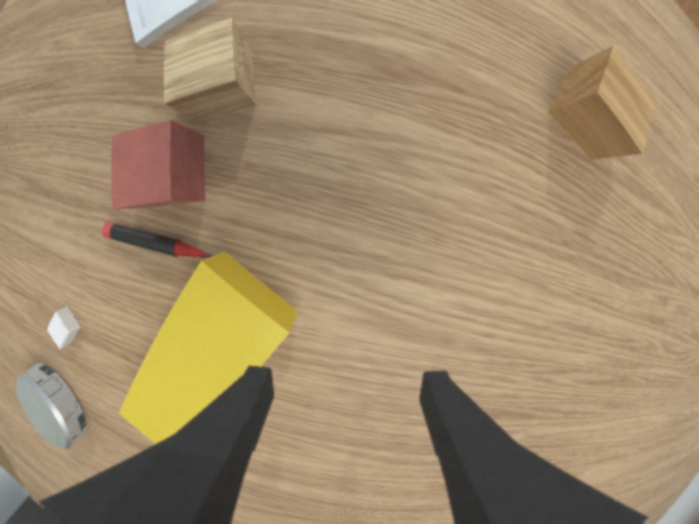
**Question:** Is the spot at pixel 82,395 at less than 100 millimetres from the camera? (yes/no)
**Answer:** no

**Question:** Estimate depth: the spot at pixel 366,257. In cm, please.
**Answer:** Depth: 16.8 centimetres.

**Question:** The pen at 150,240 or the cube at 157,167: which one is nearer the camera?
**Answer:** The nearer one is the cube.

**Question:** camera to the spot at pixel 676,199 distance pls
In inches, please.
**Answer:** Its depth is about 6.5 inches.

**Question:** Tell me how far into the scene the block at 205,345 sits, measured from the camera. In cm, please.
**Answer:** Looks like 14.2 centimetres.

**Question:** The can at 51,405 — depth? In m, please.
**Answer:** About 0.149 metres from the camera.

